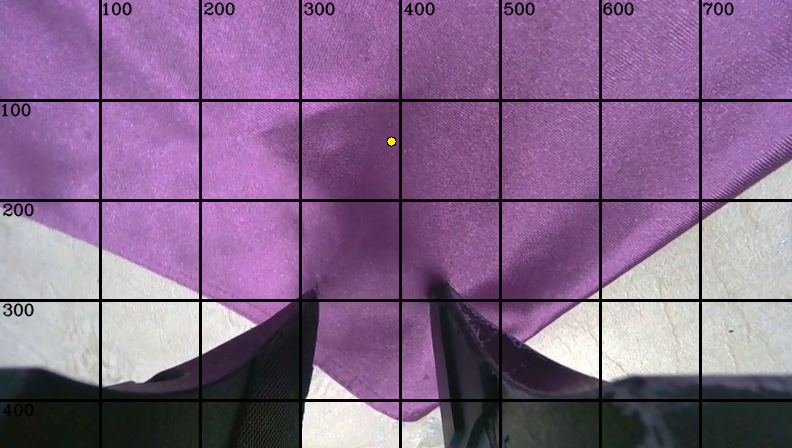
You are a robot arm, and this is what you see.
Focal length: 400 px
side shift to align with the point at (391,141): Right by 0.5 centimeters.
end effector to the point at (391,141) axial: 1.4 centimeters.
